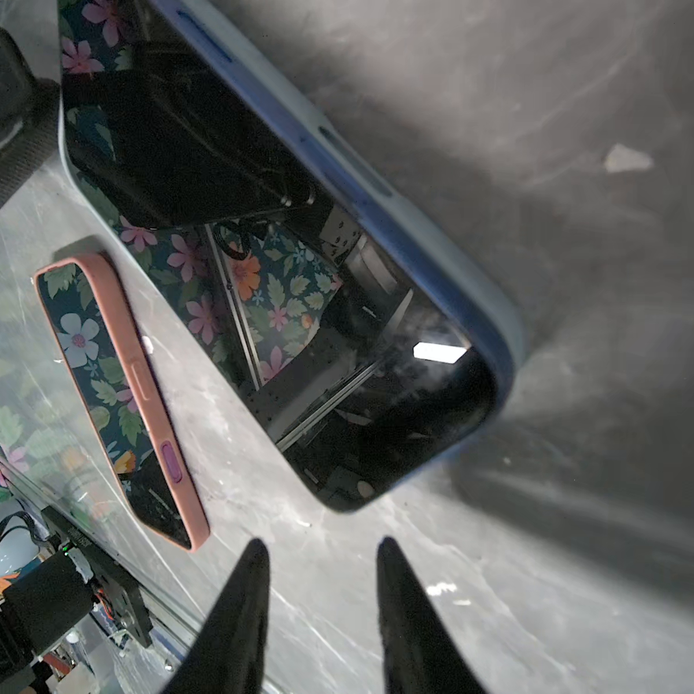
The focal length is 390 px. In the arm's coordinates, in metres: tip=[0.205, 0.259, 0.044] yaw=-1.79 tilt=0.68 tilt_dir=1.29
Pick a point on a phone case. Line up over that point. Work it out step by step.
Phone case: pixel (148, 429)
Going straight down, the gripper lands at: (349, 514)
Gap right in the picture ≈ -0.113 m
Gap up in the picture ≈ -0.028 m (as if seen from straight overhead; perspective puts the point's pixel above the landing spot)
Picture right, in the arm's axes = (cos(yaw), sin(yaw)) = (cos(-1.79), sin(-1.79)) = (-0.217, -0.976)
Picture up, in the arm's axes = (-sin(yaw), cos(yaw)) = (0.976, -0.217)
Move = gap right · picture right + gap up · picture up = -0.113 · (-0.217, -0.976) + (-0.028) · (0.976, -0.217) = (-0.003, 0.116) m
New position = tip + move = (0.205, 0.259) + (-0.003, 0.116) = (0.202, 0.375) m
Length of the move = √((-0.003)² + 0.116²) = 0.116 m
Lined up to begin with (within 0.02 m)? 0.116 ≥ 0.02, so no
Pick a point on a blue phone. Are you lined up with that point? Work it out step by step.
Blue phone: pixel (198, 155)
Going straight down, the gripper lands at: (349, 514)
Gap right in the picture ≈ -0.053 m
Gap up in the picture ≈ 0.082 m
Picture right, in the arm's axes = (cos(yaw), sin(yaw)) = (cos(-1.79), sin(-1.79)) = (-0.217, -0.976)
Picture up, in the arm's axes = (-sin(yaw), cos(yaw)) = (0.976, -0.217)
Move = gap right · picture right + gap up · picture up = -0.053 · (-0.217, -0.976) + 0.082 · (0.976, -0.217) = (0.092, 0.034) m
New position = tip + move = (0.205, 0.259) + (0.092, 0.034) = (0.297, 0.293) m
Length of the move = √(0.092² + 0.034²) = 0.098 m
Lined up (within 0.02 m)? 0.098 ≥ 0.02, so no
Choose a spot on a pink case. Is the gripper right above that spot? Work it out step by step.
Pink case: pixel (110, 299)
Going straight down, the gripper lands at: (349, 514)
Gap right in the picture ≈ -0.130 m
Gap up in the picture ≈ 0.027 m
Picture right, in the arm's axes = (cos(yaw), sin(yaw)) = (cos(-1.79), sin(-1.79)) = (-0.217, -0.976)
Picture up, in the arm's axes = (-sin(yaw), cos(yaw)) = (0.976, -0.217)
Move = gap right · picture right + gap up · picture up = -0.130 · (-0.217, -0.976) + 0.027 · (0.976, -0.217) = (0.055, 0.121) m
New position = tip + move = (0.205, 0.259) + (0.055, 0.121) = (0.260, 0.380) m
Length of the move = √(0.055² + 0.121²) = 0.133 m
Lined up (within 0.02 m)? 0.133 ≥ 0.02, so no
